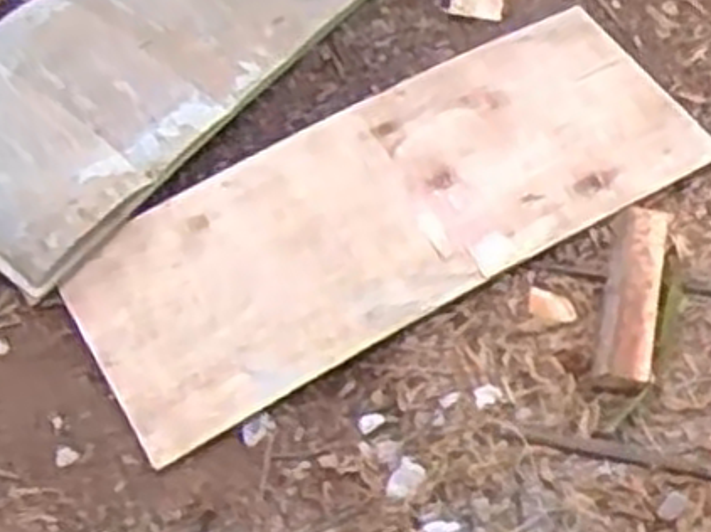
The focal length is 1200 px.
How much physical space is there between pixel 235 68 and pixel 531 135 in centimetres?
35.3

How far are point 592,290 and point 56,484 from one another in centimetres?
57.4

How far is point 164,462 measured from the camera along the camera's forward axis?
1.213 meters

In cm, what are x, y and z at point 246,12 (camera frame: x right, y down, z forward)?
(-13.0, -30.4, 144.3)

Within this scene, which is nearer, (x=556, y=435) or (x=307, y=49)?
(x=556, y=435)

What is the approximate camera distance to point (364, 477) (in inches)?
46.61

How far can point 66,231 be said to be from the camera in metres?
1.314

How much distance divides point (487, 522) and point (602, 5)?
27.01 inches

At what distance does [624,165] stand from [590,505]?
0.402 metres

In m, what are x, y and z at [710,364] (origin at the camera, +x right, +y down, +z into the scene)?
(0.363, 0.102, 1.213)

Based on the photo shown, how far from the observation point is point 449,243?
1.291 meters

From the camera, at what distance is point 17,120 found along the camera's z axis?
1.361 meters

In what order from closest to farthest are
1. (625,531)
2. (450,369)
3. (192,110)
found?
(625,531), (450,369), (192,110)

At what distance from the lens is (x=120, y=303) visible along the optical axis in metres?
1.299

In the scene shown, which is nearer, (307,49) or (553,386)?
(553,386)

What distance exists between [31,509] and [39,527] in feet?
0.072

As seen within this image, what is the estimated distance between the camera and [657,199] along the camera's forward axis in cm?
131.3

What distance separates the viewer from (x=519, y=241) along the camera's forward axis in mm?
1286

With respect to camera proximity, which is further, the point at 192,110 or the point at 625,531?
the point at 192,110

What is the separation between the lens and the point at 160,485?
1.206 meters

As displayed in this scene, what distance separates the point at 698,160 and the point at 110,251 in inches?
26.08

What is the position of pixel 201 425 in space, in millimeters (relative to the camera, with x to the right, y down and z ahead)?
(-151, 157, 1217)

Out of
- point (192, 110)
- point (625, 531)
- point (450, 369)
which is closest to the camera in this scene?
point (625, 531)
